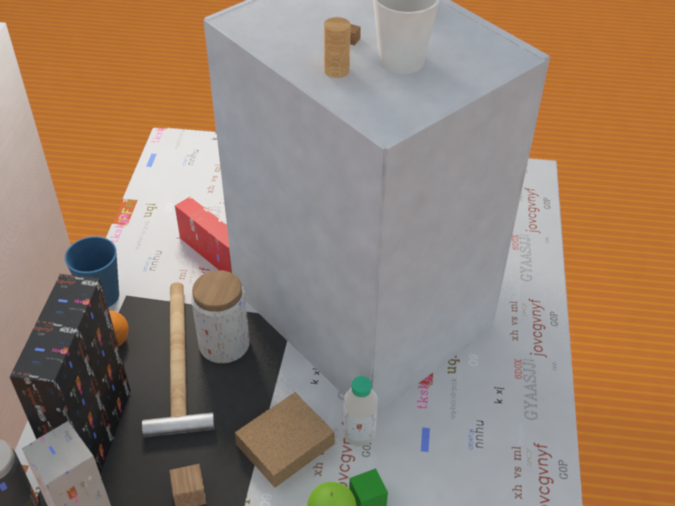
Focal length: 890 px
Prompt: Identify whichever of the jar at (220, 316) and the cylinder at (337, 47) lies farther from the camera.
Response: The jar

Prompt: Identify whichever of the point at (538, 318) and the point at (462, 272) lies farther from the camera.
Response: The point at (538, 318)

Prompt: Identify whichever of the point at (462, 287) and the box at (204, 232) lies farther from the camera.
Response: The box at (204, 232)

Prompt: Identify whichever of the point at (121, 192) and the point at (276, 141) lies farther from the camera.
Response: The point at (121, 192)

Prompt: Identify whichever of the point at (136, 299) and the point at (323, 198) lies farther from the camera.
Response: The point at (136, 299)

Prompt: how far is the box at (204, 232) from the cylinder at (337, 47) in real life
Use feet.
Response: ~2 ft

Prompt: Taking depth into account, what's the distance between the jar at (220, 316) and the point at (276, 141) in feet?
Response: ~1 ft

